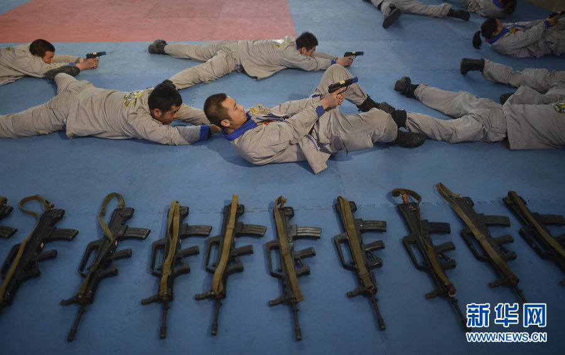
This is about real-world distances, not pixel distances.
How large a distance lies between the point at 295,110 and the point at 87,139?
314cm

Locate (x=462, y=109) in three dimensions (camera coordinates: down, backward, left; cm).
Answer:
(-105, -479, -275)

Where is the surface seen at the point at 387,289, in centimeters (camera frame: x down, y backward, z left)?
(102, -285, -95)

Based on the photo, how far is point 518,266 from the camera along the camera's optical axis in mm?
3008

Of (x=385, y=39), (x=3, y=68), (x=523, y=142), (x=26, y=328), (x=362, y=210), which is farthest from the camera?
(x=385, y=39)

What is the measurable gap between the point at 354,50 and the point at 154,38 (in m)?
4.92

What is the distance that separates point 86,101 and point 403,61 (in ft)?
19.6

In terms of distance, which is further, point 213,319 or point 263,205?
point 263,205

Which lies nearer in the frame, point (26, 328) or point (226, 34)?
point (26, 328)

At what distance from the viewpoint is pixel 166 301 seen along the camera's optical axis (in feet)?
8.84

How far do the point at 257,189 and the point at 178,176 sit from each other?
42.0 inches

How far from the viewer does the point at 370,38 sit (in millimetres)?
7758

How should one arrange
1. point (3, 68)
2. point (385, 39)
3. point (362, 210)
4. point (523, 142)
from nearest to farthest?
point (362, 210), point (523, 142), point (3, 68), point (385, 39)

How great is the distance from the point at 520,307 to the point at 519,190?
1659 mm

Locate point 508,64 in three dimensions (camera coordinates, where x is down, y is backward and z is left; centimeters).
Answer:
(-235, -653, -471)

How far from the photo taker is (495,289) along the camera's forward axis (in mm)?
2840

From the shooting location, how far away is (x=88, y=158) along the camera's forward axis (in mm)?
4336

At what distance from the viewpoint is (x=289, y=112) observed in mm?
4543

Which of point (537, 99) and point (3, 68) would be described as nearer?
point (537, 99)

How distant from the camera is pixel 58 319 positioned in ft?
8.84

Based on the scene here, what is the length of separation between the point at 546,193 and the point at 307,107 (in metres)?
3.07

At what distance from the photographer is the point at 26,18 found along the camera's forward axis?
894cm

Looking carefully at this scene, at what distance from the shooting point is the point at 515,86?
5656 mm
